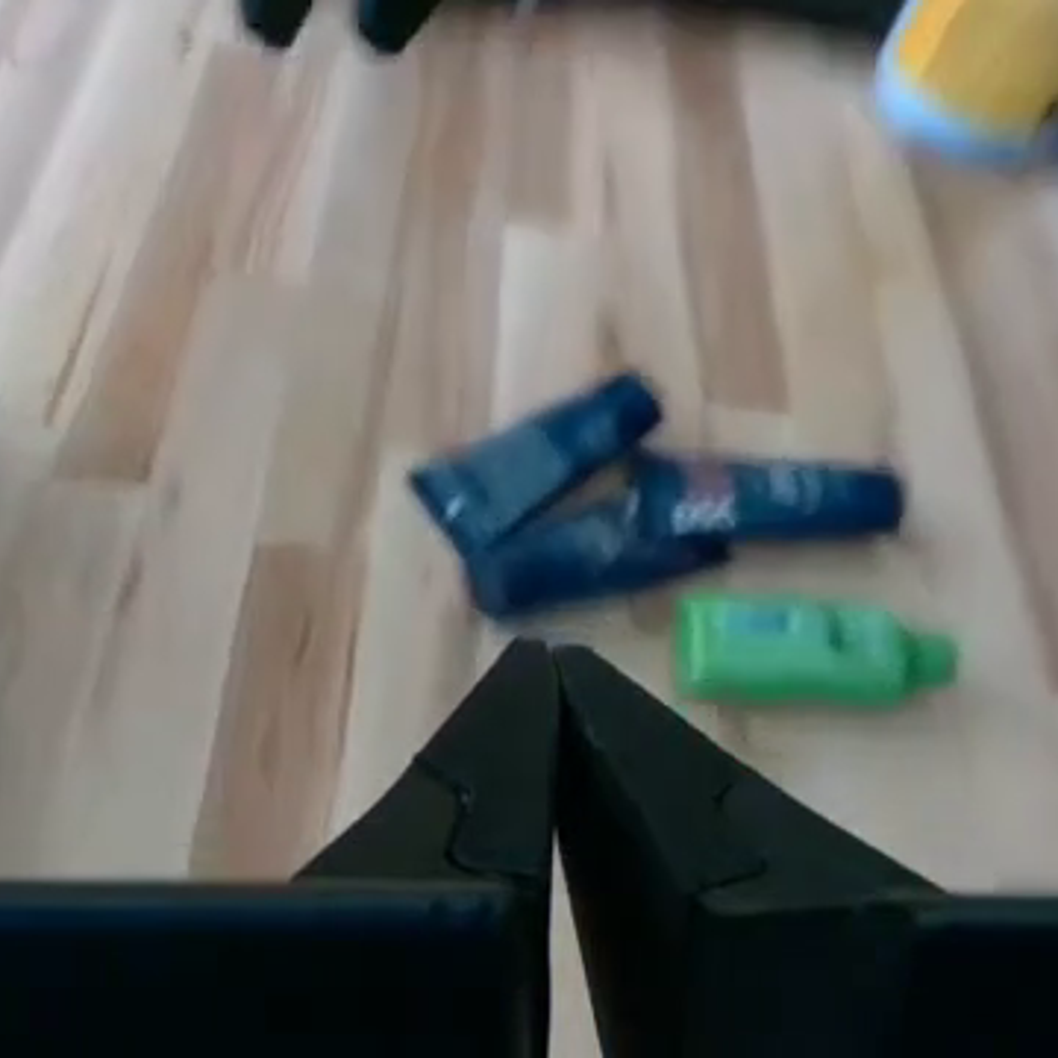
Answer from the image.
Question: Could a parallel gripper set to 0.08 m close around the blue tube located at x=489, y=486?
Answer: Yes.

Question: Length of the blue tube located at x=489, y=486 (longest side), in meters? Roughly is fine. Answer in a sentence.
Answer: I make the blue tube located at x=489, y=486 about 0.10 m.

